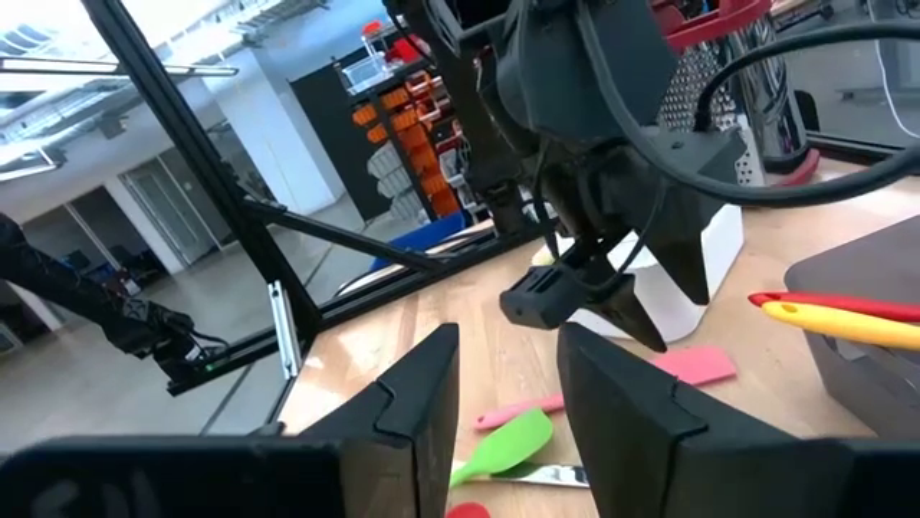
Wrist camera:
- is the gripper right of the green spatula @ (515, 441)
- No.
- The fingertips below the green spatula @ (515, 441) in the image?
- No.
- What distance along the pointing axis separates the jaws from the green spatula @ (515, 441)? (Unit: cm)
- 19.1 cm.
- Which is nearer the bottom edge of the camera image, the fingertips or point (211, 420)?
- Point (211, 420).
